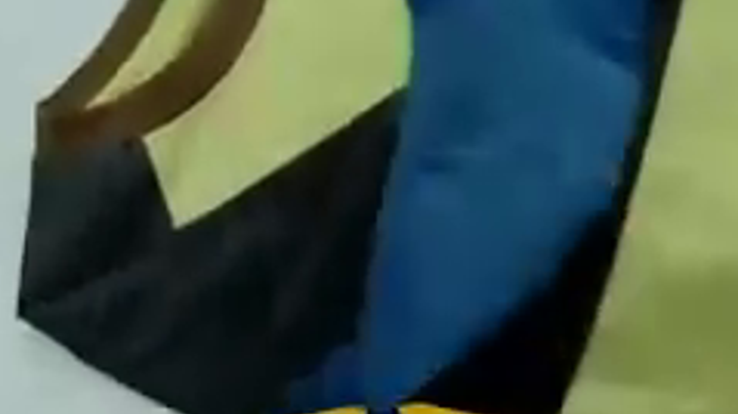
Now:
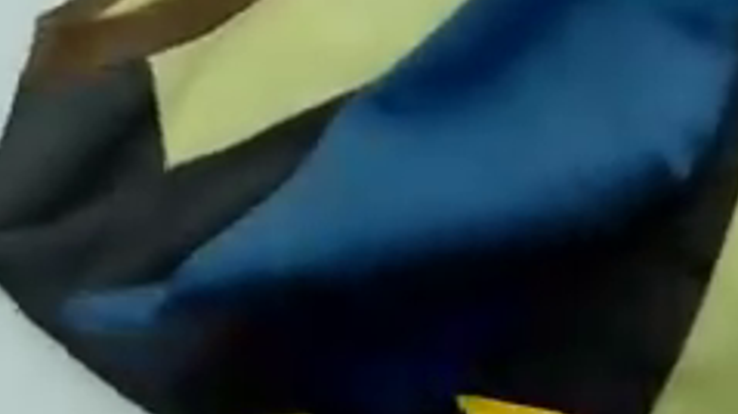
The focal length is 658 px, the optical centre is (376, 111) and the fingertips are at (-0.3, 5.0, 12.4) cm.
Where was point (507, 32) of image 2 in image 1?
[436, 82]
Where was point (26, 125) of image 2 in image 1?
[48, 204]
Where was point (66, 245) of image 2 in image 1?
[109, 304]
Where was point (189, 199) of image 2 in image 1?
[200, 254]
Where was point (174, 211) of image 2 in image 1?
[189, 266]
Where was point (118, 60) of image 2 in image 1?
[116, 141]
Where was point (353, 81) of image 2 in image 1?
[315, 138]
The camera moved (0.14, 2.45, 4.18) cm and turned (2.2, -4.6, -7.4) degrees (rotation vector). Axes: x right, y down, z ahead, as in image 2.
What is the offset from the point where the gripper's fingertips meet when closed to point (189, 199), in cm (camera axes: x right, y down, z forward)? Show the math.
In image 1: (200, 254)
Lens distortion: small
Corrected for the turn = (200, 254) rotated by (-2.2, 4.6, 7.4) degrees = (236, 257)
Parallax in y = 257 - 199 = 58 px
Pixels from centre = 257 - 111 = 146 px
Depth = (focal length × move down - pixels from centre × move ahead) / parallax = (658 × 2.45 - 146 × 4.18) / 58 = (1612.1 - 610.28) / 58 = 1001.82 / 58 = 17.3 cm
Right of the camera ≈ -5.0 cm
Down from the camera ≈ 2.4 cm
Offset = (right, down, depth) - fingertips = (-5.0, 2.4, 17.3) - (-0.3, 5.0, 12.4) = (-4.7, -2.6, 4.9) cm
Between the fingers? no
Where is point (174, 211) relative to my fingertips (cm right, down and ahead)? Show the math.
In image 1: (189, 266)
Lens distortion: small
Corrected for the turn = (189, 266) rotated by (-2.2, 4.6, 7.4) degrees = (224, 268)
Parallax in y = 268 - 211 = 57 px
Pixels from centre = 268 - 111 = 157 px
Depth = (focal length × move down - pixels from centre × move ahead) / parallax = (658 × 2.45 - 157 × 4.18) / 57 = (1612.1 - 656.26) / 57 = 955.84 / 57 = 16.8 cm
Right of the camera ≈ -5.3 cm
Down from the camera ≈ 2.7 cm
Offset = (right, down, depth) - fingertips = (-5.3, 2.7, 16.8) - (-0.3, 5.0, 12.4) = (-5.0, -2.3, 4.4) cm
Between the fingers? no
